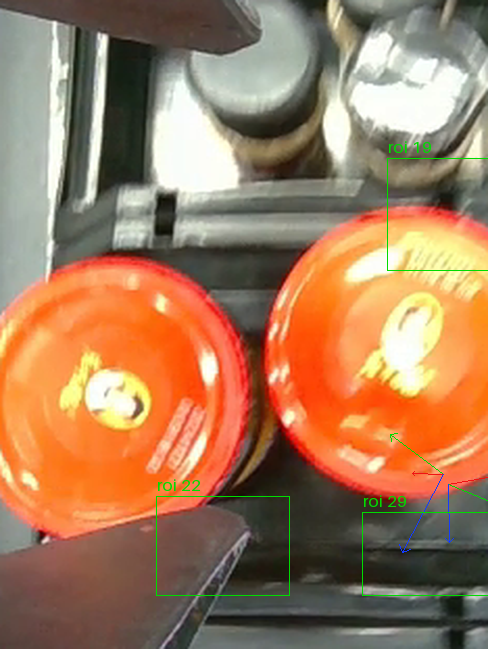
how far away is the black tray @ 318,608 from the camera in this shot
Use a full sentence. From the lens, the black tray @ 318,608 is about 23.8 centimeters away.
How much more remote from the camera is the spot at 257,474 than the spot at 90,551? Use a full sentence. Depth-wise, the spot at 257,474 exceeds the spot at 90,551 by 19.2 centimeters.
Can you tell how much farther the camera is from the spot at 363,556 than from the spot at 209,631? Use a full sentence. The additional distance from the camera to the spot at 363,556, beyond the spot at 209,631, is 5.7 centimeters.
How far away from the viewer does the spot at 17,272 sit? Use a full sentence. The scene depth at the spot at 17,272 is 35.9 centimeters.
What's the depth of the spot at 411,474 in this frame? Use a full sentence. The depth of the spot at 411,474 is 18.1 centimeters.
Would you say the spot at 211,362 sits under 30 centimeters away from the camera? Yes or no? Yes.
